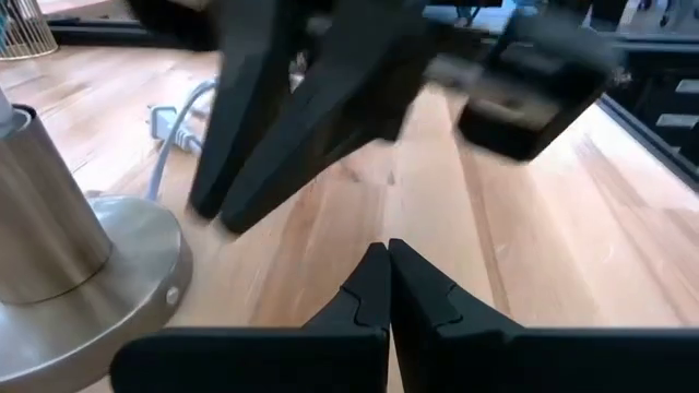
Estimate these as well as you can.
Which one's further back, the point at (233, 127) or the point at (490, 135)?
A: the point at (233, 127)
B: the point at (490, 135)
B

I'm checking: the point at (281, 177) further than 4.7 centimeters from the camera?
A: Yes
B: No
A

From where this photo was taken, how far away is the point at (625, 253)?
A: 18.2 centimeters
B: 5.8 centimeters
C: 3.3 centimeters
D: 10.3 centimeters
A

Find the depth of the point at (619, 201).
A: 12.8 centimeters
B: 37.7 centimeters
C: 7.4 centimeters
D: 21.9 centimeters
D

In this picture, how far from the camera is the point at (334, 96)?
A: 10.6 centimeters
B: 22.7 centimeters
A

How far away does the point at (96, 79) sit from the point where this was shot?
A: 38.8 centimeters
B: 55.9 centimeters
A

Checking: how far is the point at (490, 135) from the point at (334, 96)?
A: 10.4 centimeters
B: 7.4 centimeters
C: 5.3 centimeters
B

